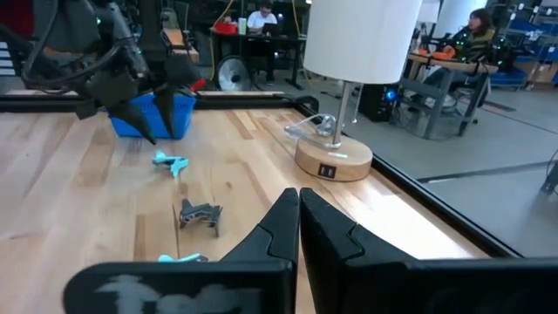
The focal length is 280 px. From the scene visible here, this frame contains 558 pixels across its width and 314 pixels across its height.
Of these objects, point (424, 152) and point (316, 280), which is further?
point (424, 152)

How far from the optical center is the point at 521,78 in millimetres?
4409

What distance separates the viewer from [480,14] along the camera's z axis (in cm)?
277.6

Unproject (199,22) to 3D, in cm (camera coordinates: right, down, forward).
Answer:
(-103.1, -176.5, 373.0)

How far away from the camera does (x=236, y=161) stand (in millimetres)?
499

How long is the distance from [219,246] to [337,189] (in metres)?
0.21

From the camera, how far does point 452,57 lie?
267.6 centimetres

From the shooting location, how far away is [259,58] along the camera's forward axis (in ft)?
12.42

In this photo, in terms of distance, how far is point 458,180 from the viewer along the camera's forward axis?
233.6 cm

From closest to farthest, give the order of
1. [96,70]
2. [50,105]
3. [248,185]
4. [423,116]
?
[96,70] → [248,185] → [50,105] → [423,116]

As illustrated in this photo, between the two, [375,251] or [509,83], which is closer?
[375,251]

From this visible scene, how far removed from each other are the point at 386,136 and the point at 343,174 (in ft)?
9.38

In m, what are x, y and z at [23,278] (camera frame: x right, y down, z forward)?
(-0.231, 0.112, 0.255)

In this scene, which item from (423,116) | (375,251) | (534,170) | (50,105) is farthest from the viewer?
(423,116)

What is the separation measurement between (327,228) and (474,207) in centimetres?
240.3

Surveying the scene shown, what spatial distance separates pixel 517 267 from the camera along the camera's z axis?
3.5 centimetres

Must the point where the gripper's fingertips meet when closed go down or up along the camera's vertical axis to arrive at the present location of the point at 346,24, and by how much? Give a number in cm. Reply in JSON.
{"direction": "up", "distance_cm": 19.1}

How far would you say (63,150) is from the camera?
0.47 m

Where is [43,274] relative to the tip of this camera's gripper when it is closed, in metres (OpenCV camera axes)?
(-0.229, 0.092, 0.153)

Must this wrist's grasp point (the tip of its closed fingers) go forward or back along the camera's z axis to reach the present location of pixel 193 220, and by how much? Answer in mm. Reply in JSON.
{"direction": "forward", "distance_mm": 220}

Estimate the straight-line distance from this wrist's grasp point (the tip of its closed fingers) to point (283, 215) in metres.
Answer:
0.03

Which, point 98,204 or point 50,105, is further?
point 50,105

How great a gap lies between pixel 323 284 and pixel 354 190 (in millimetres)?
392

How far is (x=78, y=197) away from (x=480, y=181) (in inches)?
109.79

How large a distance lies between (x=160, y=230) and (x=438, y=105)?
3310mm

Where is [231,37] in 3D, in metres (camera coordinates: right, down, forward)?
(-0.579, -1.504, 3.585)

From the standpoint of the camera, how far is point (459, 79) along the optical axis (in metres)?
3.18
